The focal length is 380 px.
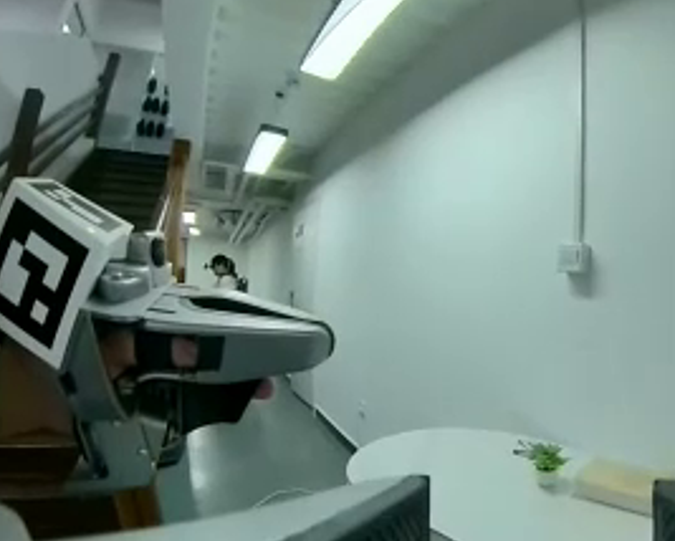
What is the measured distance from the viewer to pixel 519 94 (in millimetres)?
1197

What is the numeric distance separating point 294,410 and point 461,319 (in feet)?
8.33

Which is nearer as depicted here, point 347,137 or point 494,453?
point 494,453

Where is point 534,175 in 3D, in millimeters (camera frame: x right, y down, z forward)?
(610, -323, 1110)

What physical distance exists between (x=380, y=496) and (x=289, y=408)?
12.449 feet

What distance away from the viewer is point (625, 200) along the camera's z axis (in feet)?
2.57

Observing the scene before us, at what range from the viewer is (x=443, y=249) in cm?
158.6

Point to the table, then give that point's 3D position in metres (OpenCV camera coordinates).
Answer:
(474, 496), at (0.256, 0.498, 0.727)

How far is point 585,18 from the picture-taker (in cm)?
92.9

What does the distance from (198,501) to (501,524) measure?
2.03m

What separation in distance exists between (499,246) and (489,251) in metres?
0.06

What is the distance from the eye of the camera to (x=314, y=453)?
266.3cm

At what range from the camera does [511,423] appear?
1148mm

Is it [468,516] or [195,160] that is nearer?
[468,516]

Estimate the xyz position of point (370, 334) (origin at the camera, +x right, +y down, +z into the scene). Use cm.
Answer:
(17.6, 36.8, 224.7)

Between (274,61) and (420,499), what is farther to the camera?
(274,61)

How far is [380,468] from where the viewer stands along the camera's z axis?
924mm

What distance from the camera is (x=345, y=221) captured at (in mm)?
2728
